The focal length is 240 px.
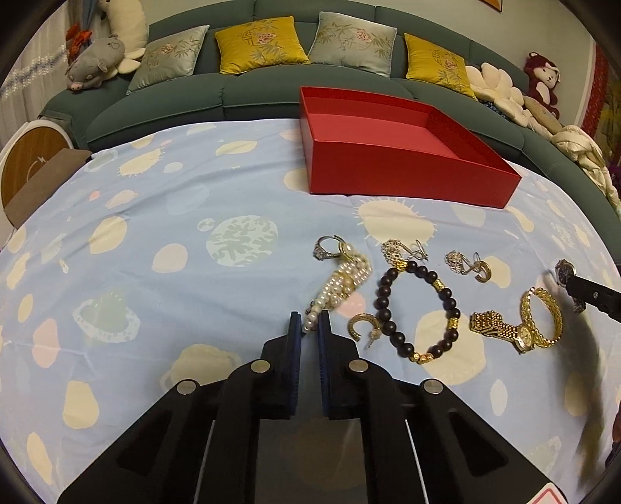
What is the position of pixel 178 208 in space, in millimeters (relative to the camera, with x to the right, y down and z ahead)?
(-115, -45, 182)

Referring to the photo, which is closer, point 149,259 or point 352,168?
point 149,259

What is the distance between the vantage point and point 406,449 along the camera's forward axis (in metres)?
0.041

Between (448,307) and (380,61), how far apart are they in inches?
48.77

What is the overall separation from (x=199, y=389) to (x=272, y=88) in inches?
34.31

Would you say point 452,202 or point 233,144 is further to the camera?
point 233,144

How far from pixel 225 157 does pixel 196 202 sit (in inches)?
3.16

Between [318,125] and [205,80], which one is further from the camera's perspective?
[205,80]

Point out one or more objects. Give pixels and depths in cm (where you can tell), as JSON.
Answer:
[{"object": "pearl bracelet", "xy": [341, 283]}, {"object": "sparkly earring", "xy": [399, 250], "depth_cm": 16.4}, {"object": "gold bangle", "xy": [543, 318]}, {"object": "blue patterned cloth", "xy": [155, 217], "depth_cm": 17.4}]

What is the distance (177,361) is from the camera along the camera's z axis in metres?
0.106

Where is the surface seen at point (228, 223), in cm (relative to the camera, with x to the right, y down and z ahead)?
(-6.3, -2.8, 17.3)

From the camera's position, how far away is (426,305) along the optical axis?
0.449ft

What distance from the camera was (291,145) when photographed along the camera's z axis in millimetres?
258

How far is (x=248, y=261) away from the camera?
151 mm

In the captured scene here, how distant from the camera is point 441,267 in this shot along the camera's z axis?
0.516 feet

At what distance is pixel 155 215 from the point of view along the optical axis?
0.176 meters

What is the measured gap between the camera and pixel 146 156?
0.245 metres

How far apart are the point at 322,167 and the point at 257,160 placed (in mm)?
92
